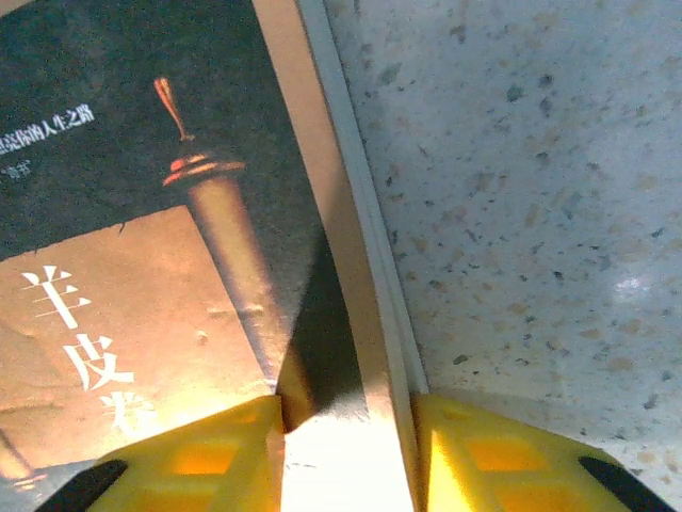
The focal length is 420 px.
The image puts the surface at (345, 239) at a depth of 7.4 cm.
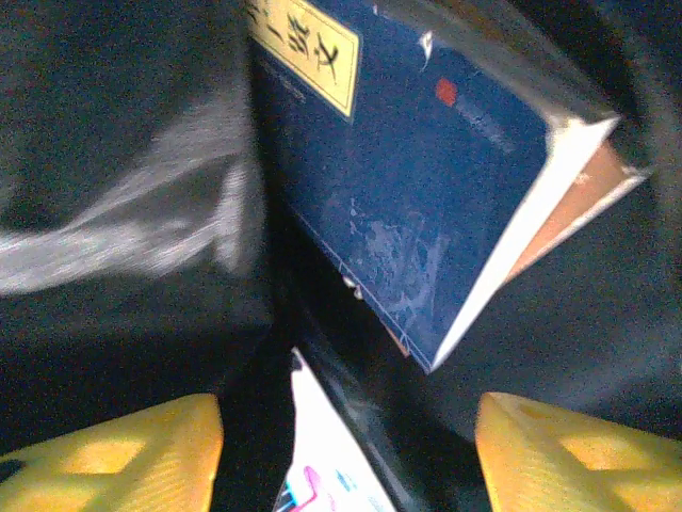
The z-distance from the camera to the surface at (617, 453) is 6.9 cm.
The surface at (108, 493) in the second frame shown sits 5.6 cm from the camera.
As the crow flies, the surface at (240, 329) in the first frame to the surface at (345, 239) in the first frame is 3.1 cm.
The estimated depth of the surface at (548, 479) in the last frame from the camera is 6.3 cm.
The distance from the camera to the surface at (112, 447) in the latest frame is 7.1 cm.
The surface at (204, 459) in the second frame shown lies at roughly 8.5 cm from the camera.
